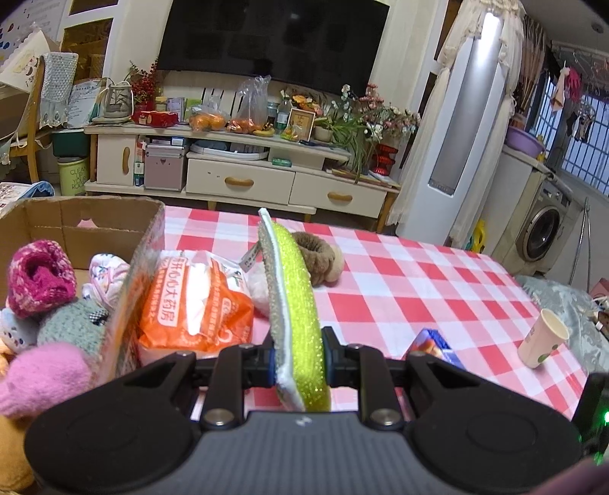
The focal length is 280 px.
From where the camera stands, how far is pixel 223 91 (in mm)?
1243

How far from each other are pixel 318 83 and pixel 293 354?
1515 mm

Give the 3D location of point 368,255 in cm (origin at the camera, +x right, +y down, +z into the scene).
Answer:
(11.1, -2.1, 47.3)

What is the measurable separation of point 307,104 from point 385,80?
487mm

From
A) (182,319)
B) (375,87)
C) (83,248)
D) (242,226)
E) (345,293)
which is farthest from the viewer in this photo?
(375,87)

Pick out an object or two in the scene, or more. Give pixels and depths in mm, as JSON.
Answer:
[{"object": "white foam backing", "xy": [282, 317], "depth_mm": 119}]

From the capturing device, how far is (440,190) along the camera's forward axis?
133.2 cm

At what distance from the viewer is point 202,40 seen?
1.014 meters

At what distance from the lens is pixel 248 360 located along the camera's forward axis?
0.100 m

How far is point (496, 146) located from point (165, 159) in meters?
1.651

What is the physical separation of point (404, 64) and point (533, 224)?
4.195ft

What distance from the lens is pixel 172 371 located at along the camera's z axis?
79mm

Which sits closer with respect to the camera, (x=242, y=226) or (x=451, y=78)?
(x=242, y=226)

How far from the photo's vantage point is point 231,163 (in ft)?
3.942

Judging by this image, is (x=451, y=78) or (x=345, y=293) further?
(x=451, y=78)

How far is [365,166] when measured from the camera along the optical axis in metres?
1.431

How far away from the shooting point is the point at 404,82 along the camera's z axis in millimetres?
1323

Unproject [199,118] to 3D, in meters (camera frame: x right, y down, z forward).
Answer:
(-0.450, -0.647, 1.058)
